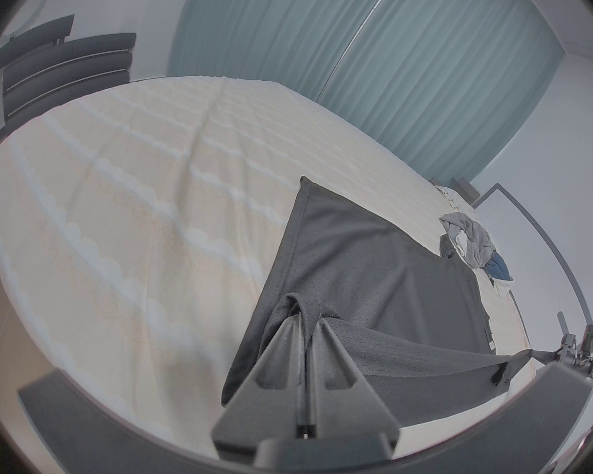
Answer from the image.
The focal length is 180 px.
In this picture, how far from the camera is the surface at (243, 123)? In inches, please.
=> 13.2
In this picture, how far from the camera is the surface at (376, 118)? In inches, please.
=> 47.4
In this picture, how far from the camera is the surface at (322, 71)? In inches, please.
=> 41.5
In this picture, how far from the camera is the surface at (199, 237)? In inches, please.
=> 6.1
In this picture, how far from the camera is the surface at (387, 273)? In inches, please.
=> 9.1
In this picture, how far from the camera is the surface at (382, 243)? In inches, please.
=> 10.6
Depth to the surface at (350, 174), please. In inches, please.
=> 15.9
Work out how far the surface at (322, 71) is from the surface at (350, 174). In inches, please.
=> 51.2
